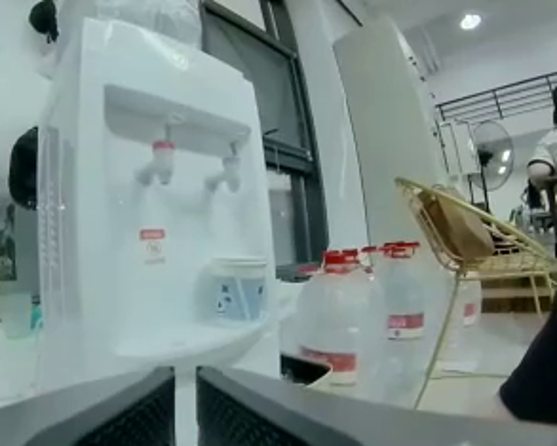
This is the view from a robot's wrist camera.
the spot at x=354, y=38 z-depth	171 cm
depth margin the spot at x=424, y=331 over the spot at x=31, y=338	66 cm
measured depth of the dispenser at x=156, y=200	32 cm
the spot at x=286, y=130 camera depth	174 cm
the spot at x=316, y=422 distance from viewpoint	7 cm
